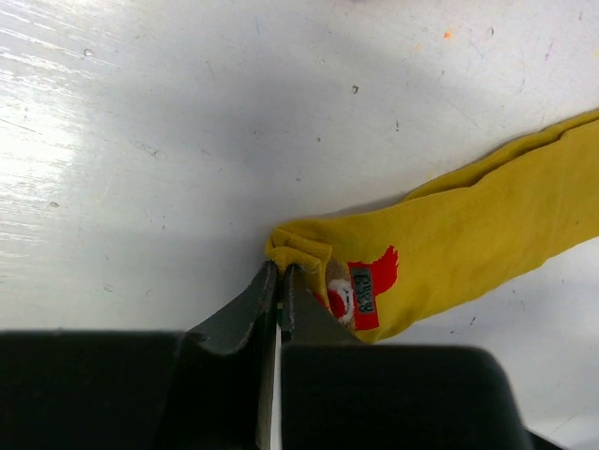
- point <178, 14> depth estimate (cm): 10.8
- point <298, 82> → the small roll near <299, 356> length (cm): no small roll in this image
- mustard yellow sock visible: yes
